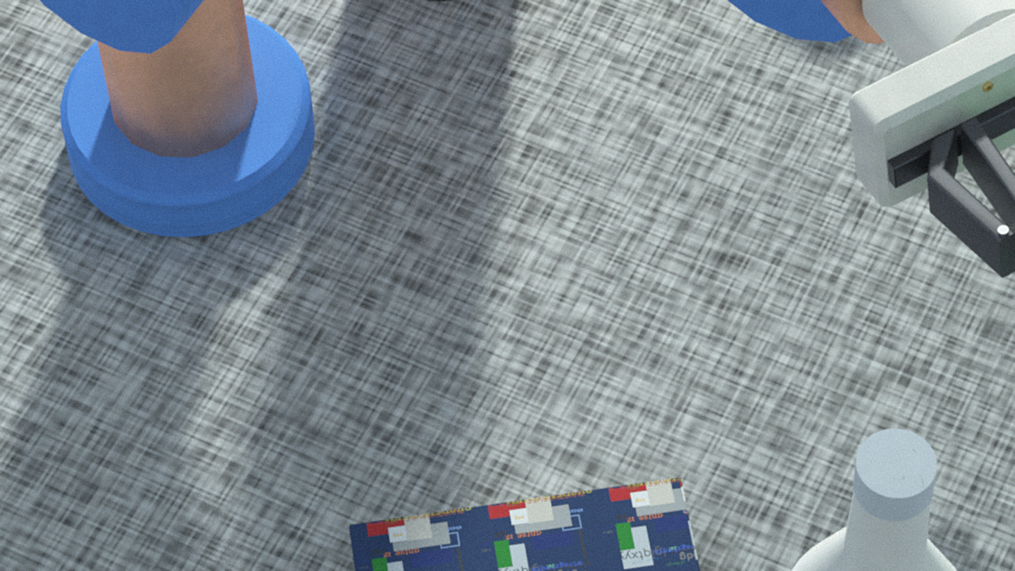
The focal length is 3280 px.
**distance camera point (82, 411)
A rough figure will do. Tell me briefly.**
Roughly 1.6 m.

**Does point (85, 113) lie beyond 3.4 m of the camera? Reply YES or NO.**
NO

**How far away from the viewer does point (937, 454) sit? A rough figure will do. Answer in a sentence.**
That's 1.6 m.

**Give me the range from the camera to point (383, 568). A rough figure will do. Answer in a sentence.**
It's 1.5 m away.

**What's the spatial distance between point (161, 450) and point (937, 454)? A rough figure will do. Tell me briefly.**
Around 0.4 m, point to point.

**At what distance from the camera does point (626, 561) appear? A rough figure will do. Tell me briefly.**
Roughly 1.5 m.

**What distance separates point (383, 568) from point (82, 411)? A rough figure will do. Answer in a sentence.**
That's roughly 0.2 m.

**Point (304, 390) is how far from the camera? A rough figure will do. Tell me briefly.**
Roughly 1.6 m from the viewpoint.

